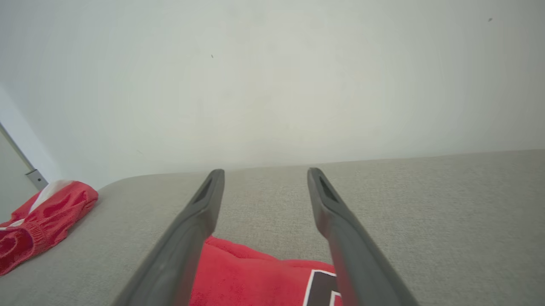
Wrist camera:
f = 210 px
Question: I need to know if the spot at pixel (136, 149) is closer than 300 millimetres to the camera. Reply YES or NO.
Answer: NO

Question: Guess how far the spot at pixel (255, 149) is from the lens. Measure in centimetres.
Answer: That's 60.6 centimetres.

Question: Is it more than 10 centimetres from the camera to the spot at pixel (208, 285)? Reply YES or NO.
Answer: YES

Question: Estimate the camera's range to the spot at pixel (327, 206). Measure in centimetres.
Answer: Roughly 8.3 centimetres from the viewpoint.

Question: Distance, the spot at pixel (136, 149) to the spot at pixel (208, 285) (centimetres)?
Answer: Best guess: 70.2 centimetres.

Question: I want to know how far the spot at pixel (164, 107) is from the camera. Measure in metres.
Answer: It's roughly 0.617 metres from the lens.

